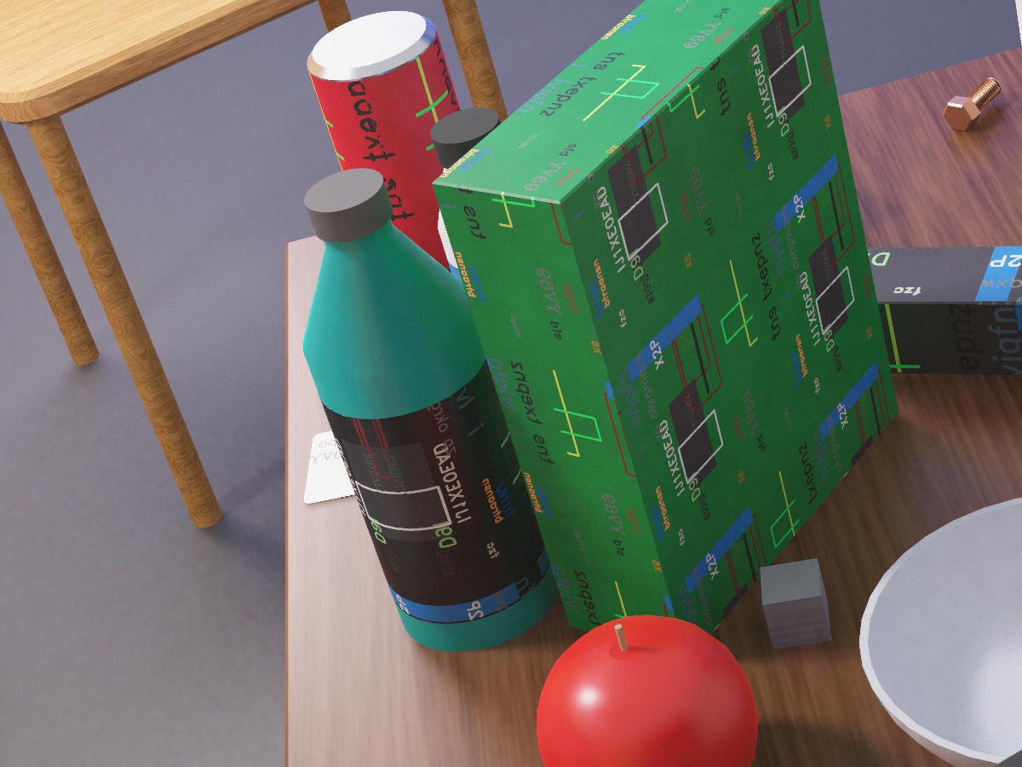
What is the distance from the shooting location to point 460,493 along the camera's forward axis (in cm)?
85.9

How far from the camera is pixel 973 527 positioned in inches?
32.75

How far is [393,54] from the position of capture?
42.75 inches

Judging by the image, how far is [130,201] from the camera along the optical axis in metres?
2.686

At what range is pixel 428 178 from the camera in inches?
43.93

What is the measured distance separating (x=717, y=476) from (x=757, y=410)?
0.108ft

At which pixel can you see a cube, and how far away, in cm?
(795, 603), 84.3 cm

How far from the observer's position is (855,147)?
3.771ft

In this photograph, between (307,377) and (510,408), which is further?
(307,377)

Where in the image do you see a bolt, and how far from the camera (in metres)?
[970,106], 1.127 metres

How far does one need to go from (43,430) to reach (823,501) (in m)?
1.511

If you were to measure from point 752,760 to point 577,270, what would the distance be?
0.179 metres

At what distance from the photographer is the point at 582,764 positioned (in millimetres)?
758

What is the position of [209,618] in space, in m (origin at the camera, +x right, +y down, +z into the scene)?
(-0.264, 0.205, 1.975)

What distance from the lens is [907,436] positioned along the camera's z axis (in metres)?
0.943

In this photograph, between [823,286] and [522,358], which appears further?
[823,286]

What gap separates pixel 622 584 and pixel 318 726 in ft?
0.440

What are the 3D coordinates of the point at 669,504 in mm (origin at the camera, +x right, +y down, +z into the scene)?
(58, 44, 832)

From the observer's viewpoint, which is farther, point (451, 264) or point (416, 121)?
point (416, 121)
